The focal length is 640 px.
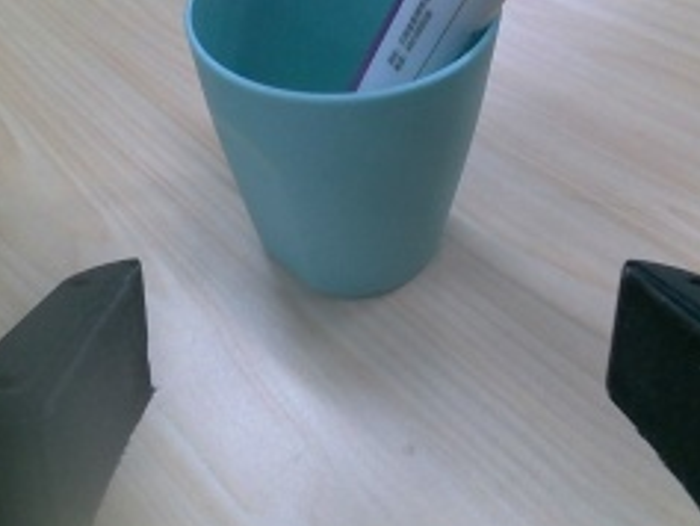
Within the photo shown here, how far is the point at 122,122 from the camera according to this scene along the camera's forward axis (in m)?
0.299

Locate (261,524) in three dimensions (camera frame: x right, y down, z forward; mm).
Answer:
(-27, 78, 191)

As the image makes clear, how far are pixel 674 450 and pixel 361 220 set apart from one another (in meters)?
0.122

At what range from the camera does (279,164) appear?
0.585 ft

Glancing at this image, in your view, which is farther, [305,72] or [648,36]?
[648,36]

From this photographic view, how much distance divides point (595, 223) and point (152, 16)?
0.840 feet

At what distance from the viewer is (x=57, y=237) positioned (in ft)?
0.851

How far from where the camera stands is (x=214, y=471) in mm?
201

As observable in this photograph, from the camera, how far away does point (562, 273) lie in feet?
0.792

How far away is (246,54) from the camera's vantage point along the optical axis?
0.709 ft

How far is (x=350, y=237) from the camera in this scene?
200 millimetres

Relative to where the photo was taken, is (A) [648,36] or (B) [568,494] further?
(A) [648,36]

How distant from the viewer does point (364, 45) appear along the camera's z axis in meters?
0.231

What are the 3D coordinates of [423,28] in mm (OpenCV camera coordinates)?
(19, -59, 163)

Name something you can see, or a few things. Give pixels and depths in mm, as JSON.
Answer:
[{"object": "mug", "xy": [341, 137], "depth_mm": 160}]

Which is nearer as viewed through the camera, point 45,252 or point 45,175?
point 45,252

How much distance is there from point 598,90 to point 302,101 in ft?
0.650

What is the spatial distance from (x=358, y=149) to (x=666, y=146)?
175 mm
